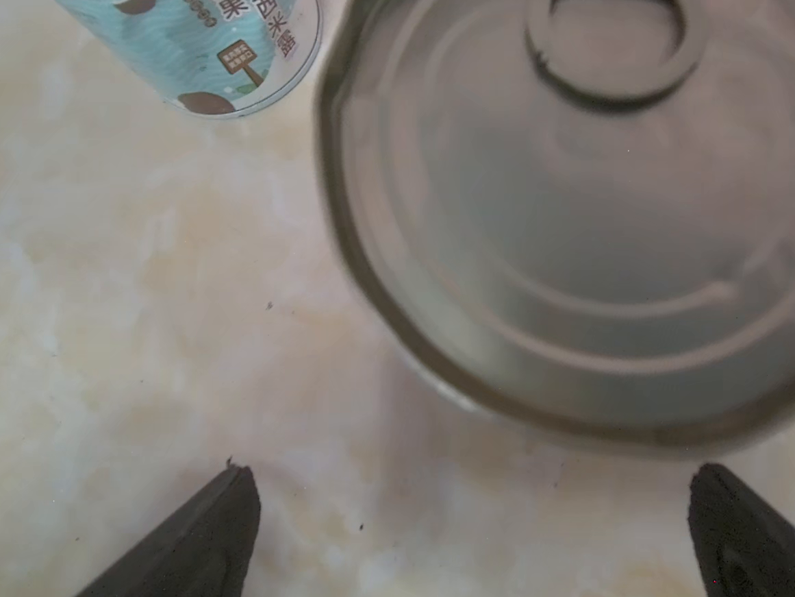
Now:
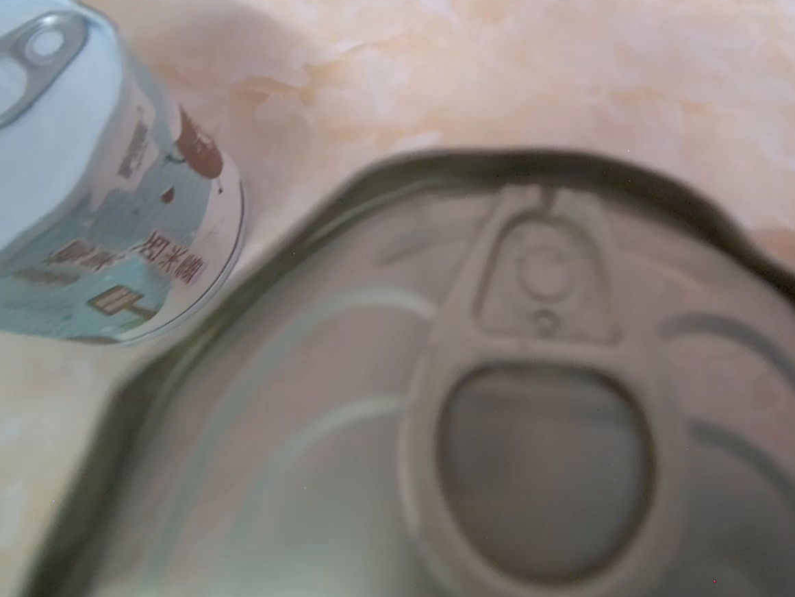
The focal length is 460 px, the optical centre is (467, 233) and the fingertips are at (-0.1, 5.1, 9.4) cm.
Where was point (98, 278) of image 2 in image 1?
[228, 28]
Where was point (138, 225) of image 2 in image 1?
out of view
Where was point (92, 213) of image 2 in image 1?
out of view
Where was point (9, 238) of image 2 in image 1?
out of view
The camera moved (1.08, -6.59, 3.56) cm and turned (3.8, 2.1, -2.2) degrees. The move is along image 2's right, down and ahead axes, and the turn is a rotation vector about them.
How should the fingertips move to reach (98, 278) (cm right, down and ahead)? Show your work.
Match in image 1: (228, 28)
Lens distortion: small, but non-square pixels can throw off triangulation
Depth by eye ≈ 11.1 cm
Right of the camera = (x − centre x) × depth / focal length = (98 − 467) × 11.1 / 460 = -8.9 cm
Down from the camera = (y − centre y) × depth / focal length = (278 − 233) × 11.1 / 460 = 1.1 cm
From the fingertips = (right, down, depth) − fingertips = (-8.9, 1.1, 11.1) − (-0.1, 5.1, 9.4) = (-8.8, -4.0, 1.7) cm
If I closed now, would that point be between the fingertips? no
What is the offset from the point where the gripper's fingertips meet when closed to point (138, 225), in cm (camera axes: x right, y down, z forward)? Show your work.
Match in image 1: out of view, so can't triangulate
Depth by eye ≈ 11.1 cm
Right of the camera = (x − centre x) × depth / focal length = (138 − 467) × 11.1 / 460 = -7.9 cm
Down from the camera = (y − centre y) × depth / focal length = (225 − 233) × 11.1 / 460 = -0.2 cm
From the fingertips = (right, down, depth) − fingertips = (-7.9, -0.2, 11.1) − (-0.1, 5.1, 9.4) = (-7.8, -5.3, 1.7) cm
If I closed now, would that point be between the fingertips? no
